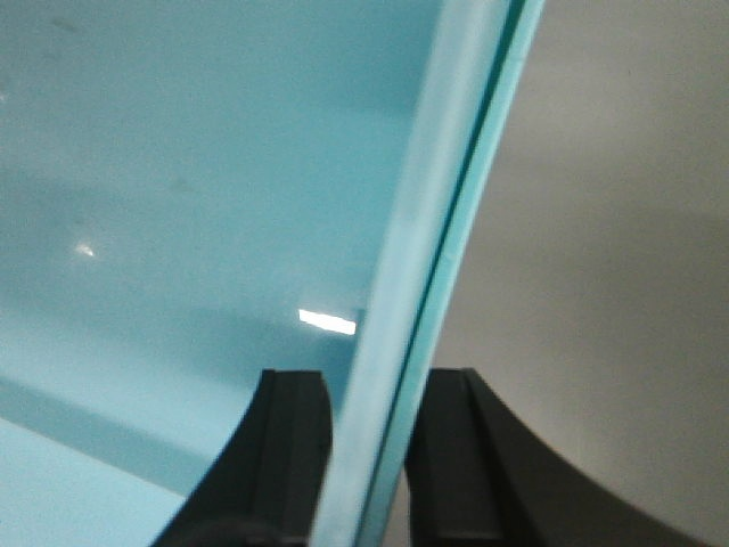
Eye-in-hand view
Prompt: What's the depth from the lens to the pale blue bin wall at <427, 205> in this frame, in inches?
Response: 4.4

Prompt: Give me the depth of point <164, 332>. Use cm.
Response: 22.8

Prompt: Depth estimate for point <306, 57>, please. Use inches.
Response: 8.8

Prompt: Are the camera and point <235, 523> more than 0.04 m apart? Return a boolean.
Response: True

